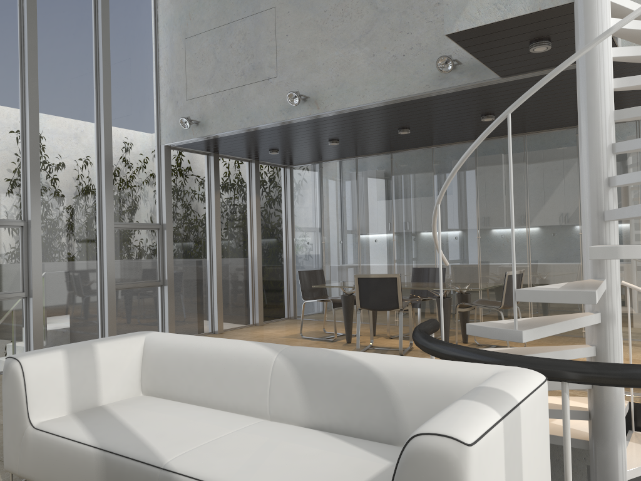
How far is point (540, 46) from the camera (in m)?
4.106
